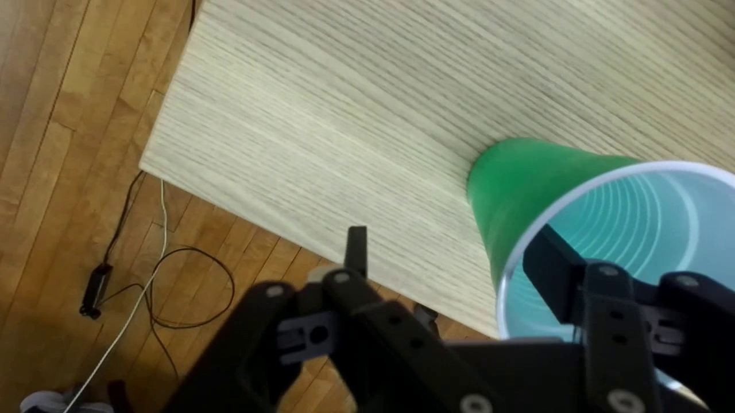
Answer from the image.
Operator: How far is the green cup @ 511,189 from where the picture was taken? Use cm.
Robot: 17.3 centimeters
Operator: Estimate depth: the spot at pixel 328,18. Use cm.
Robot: 21.5 centimeters
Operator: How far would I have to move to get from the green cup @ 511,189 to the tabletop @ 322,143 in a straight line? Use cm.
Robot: 11.1 centimeters
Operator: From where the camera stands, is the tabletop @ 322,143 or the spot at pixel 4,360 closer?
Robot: the tabletop @ 322,143
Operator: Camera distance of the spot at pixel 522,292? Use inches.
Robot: 7.4 inches
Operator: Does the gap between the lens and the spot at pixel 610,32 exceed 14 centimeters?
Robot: yes
